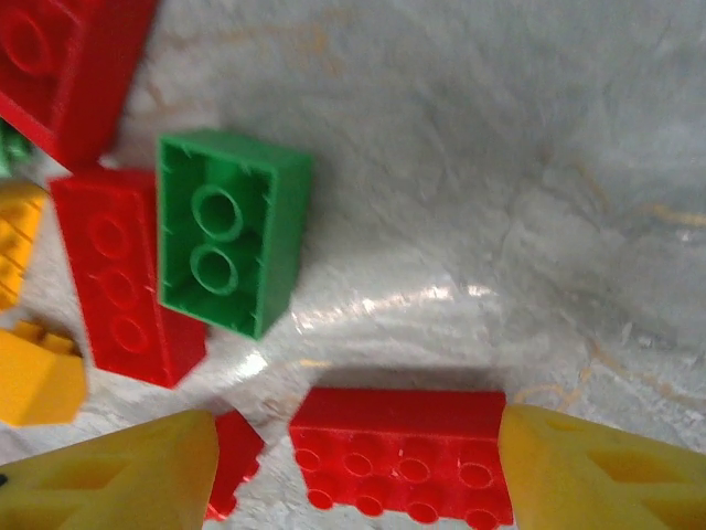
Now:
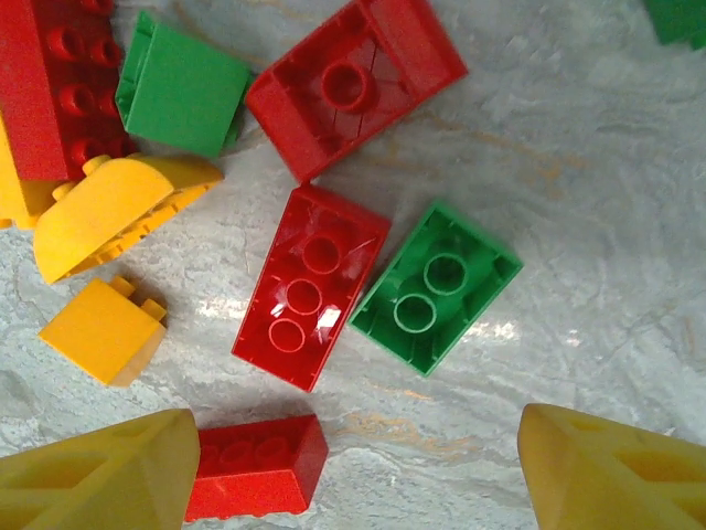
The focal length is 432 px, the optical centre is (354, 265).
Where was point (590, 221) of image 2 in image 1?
[390, 82]
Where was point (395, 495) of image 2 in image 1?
hidden
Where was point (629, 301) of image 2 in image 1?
[489, 169]
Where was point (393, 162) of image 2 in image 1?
[164, 110]
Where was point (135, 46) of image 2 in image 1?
out of view
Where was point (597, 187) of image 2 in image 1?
[376, 34]
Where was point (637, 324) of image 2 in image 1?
[513, 195]
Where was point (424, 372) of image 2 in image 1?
[251, 336]
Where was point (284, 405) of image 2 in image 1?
[207, 406]
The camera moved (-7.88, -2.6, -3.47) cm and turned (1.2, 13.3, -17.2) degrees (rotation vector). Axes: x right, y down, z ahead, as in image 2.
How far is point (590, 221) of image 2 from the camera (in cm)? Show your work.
Same point in image 1: (390, 82)
Lens distortion: small
Corrected for the turn = (390, 82) rotated by (-1.2, -13.3, 17.2) degrees = (342, 97)
Disparity in x = 342 − 590 = -248 px
Pixels from centre = 342 − 354 = -12 px
Depth = (focal length × move right − pixels from centre × move ahead) ÷ disparity = (432 × (-7.88) − (-12) × (-3.47)) ÷ (-248) = (-3404.16 − 41.64) ÷ (-248) = -3445.8 ÷ (-248) = 13.9 cm
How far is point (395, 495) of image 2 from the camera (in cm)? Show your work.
Same point in image 1: hidden, so can't triangulate
Estimated depth ≈ 18.5 cm
